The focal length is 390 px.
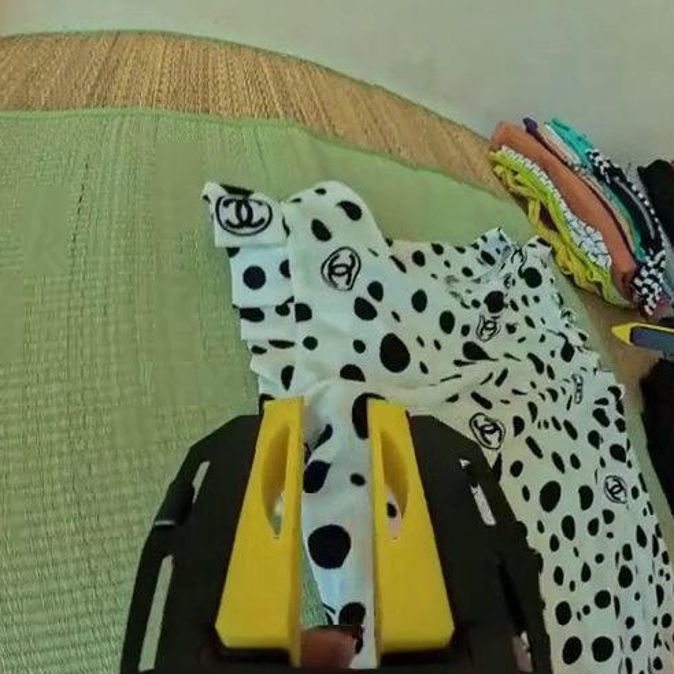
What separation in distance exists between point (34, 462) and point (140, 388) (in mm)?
80

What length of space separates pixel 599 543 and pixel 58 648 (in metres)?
0.474

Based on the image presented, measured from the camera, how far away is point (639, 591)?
0.971ft

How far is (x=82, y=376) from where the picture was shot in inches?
8.32

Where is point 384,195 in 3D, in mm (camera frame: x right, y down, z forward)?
(56, -174, 461)

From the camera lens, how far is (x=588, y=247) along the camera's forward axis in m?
0.591

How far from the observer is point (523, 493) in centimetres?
30.6

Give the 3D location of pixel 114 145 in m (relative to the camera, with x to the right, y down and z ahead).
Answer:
(-0.210, -0.195, 0.321)

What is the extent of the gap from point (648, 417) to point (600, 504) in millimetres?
327

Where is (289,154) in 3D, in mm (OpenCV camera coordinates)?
(-52, -208, 418)

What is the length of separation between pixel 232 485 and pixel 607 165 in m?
0.803

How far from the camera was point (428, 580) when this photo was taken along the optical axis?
0.063 m

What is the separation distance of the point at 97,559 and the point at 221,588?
0.164m

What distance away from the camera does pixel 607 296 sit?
0.669 metres

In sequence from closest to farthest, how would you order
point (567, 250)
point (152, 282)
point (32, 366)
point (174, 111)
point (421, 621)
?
point (421, 621) → point (32, 366) → point (152, 282) → point (174, 111) → point (567, 250)

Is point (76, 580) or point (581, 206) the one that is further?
point (581, 206)

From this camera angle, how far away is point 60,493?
171mm

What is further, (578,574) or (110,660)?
(578,574)

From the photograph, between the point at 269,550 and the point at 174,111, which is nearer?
the point at 269,550

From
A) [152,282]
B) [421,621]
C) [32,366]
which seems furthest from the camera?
[152,282]

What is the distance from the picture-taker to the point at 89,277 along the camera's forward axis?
24.7cm

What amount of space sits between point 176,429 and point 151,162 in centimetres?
25.9

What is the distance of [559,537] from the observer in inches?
11.54
